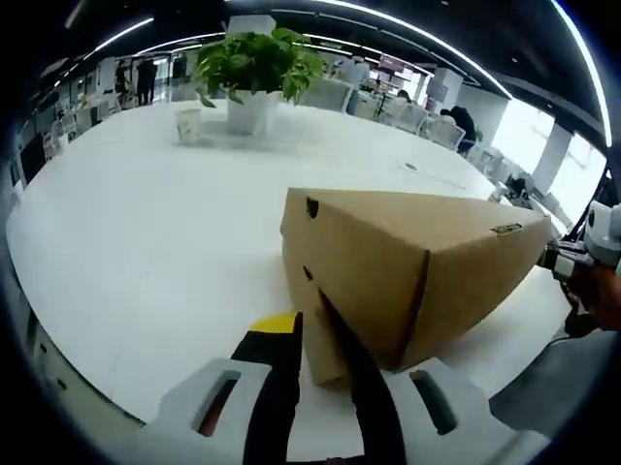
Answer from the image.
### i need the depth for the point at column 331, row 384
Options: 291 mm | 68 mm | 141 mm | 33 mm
141 mm

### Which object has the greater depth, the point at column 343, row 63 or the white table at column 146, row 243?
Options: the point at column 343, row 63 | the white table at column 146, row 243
the point at column 343, row 63

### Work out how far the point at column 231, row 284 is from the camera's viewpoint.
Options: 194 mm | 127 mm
194 mm

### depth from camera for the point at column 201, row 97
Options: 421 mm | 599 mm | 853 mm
421 mm

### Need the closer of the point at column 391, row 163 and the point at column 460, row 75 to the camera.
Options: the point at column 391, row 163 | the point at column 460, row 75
the point at column 391, row 163

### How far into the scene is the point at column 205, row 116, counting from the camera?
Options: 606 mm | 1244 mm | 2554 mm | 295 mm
606 mm

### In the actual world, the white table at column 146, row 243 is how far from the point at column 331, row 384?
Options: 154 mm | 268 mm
268 mm

